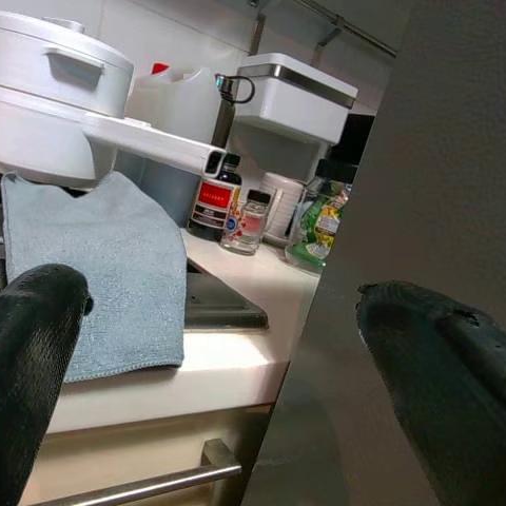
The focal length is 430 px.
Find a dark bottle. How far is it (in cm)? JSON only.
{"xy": [216, 200], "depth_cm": 65.0}
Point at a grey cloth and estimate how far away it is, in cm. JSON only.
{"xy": [113, 234], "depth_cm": 32.3}
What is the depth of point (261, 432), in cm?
31.9
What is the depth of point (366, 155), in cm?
23.4
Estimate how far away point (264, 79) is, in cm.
78.1
